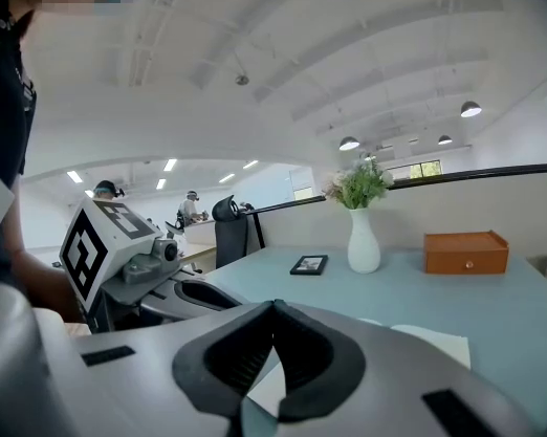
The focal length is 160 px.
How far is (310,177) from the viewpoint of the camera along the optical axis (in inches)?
213.73

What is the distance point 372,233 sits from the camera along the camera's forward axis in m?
0.428

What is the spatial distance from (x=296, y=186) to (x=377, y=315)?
18.802ft

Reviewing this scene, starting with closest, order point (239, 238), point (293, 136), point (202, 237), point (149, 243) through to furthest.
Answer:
point (149, 243) → point (239, 238) → point (202, 237) → point (293, 136)

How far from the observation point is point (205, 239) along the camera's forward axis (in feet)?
5.501

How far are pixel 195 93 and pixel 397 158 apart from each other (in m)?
6.305

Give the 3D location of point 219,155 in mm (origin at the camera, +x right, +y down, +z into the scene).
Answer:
(-999, -1169, 2761)

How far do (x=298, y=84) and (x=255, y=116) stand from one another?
1224 mm

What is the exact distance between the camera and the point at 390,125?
4.091 m

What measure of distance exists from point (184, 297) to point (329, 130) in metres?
5.400

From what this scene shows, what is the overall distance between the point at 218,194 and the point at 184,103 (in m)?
3.666

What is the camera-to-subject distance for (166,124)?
2.054 m

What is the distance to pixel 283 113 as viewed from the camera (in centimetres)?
379.6

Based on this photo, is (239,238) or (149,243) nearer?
(149,243)

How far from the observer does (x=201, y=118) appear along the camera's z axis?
2.458 meters

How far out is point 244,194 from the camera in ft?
19.369

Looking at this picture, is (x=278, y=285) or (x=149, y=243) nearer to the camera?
(x=149, y=243)

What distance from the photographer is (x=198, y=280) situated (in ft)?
0.494

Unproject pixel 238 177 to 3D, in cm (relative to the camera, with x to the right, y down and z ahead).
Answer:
(-134.2, -156.7, 590.8)

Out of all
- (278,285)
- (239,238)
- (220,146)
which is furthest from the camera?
(220,146)

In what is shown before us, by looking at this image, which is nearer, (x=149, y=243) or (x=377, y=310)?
(x=149, y=243)

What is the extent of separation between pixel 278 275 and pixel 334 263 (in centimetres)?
21.7

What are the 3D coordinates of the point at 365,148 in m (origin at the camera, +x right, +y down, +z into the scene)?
(3.431, -2.665, 5.210)
